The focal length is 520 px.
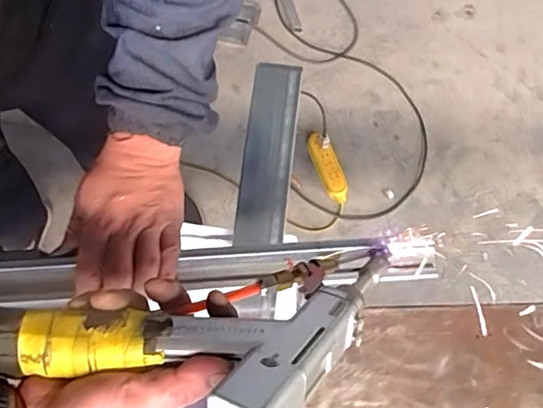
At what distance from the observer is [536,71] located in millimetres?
1384

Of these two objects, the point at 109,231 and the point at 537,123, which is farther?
the point at 537,123

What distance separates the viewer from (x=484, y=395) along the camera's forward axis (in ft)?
1.88

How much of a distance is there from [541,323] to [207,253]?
1.324 ft

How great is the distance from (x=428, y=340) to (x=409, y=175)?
79.8 centimetres

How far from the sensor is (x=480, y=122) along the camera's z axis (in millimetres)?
1367

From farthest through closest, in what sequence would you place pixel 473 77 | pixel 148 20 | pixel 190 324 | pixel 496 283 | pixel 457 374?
pixel 473 77
pixel 496 283
pixel 457 374
pixel 148 20
pixel 190 324

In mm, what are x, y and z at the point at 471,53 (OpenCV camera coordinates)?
(545, -408, 1404)

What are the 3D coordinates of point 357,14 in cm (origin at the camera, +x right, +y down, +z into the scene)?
(24.1, -53.1, 146.3)

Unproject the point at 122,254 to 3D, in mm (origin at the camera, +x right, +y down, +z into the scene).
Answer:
(-126, 43, 439)

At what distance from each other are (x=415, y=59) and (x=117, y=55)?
1.14 m

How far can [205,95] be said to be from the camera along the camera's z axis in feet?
1.56

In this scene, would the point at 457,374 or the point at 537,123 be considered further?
the point at 537,123

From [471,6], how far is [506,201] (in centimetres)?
56.6

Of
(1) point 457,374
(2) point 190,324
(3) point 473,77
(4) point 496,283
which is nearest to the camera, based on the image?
(2) point 190,324

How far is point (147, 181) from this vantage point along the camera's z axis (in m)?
0.47

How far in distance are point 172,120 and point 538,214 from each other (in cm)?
116.7

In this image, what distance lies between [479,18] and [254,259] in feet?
4.18

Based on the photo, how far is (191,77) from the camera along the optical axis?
1.461ft

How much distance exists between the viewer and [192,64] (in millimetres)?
437

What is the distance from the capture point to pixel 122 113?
17.78 inches

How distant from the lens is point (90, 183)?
18.18 inches

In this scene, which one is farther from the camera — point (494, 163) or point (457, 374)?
point (494, 163)
